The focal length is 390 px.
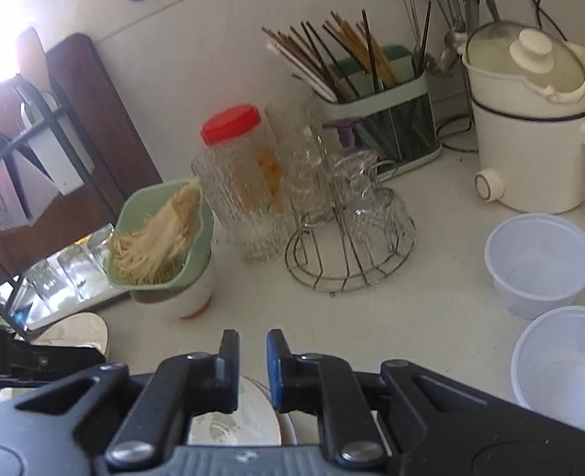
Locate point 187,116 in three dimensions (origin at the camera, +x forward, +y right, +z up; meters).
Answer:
(0.579, -0.162, 0.192)

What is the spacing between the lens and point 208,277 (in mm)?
452

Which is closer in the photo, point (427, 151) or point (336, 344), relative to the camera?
point (336, 344)

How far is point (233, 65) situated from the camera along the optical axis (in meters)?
0.550

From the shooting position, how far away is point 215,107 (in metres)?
0.580

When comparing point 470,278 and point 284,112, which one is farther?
point 284,112

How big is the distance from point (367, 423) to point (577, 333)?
311mm

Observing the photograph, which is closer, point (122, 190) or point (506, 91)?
point (506, 91)

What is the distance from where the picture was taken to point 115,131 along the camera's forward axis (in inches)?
20.36

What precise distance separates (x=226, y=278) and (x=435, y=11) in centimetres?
52.8

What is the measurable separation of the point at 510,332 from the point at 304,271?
0.829 ft

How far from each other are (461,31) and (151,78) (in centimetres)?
47.2

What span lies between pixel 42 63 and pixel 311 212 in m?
0.408

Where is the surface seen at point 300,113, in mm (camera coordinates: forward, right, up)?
(542, 14, 177)

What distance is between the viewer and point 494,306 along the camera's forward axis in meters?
0.351

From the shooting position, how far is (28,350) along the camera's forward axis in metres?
0.139

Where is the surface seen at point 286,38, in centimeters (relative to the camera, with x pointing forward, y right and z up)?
(45.8, -0.2, 25.6)

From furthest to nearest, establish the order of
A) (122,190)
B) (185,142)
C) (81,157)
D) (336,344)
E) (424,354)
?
1. (185,142)
2. (122,190)
3. (81,157)
4. (336,344)
5. (424,354)

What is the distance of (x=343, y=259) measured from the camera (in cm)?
47.6

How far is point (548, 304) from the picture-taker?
0.289 meters

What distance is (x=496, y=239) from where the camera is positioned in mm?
361

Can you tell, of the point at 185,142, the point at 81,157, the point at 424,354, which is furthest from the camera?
the point at 185,142

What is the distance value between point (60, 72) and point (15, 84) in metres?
0.096
